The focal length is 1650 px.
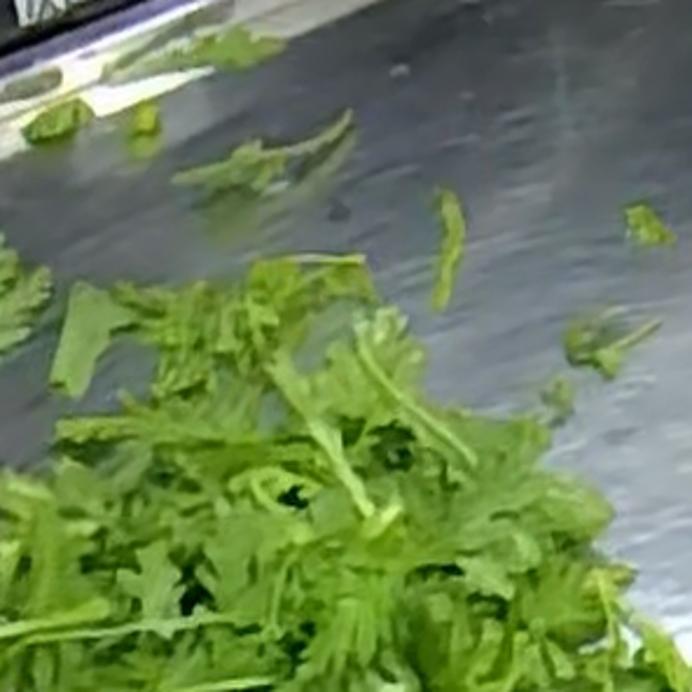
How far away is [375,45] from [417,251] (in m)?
0.16

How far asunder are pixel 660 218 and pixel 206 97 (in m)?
0.24

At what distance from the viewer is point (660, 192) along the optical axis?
690mm

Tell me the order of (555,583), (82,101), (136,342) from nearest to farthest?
(555,583) → (136,342) → (82,101)

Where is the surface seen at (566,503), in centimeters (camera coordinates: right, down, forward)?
(7.2, 5.1, 53.2)

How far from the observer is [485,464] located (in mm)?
536

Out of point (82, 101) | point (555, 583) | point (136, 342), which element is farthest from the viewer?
point (82, 101)

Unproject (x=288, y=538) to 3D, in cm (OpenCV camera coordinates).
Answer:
(-1.8, 6.0, 52.3)

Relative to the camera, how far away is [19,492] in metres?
0.59

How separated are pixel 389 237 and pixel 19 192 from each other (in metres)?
0.18

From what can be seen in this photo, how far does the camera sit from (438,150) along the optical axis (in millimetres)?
733

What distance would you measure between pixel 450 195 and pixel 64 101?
191 mm

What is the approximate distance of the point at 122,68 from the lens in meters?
0.79

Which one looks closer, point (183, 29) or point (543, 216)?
point (543, 216)

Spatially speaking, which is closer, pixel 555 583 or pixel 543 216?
pixel 555 583

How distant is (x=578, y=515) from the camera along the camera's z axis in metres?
0.53

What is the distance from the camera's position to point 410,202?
0.70 metres

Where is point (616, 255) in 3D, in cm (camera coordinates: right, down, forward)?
(11.0, -3.7, 66.7)

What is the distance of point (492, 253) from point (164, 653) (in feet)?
0.82

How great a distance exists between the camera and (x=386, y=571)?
19.24 inches

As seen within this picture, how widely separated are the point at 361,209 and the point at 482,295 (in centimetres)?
7.5

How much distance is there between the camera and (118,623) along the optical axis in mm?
507
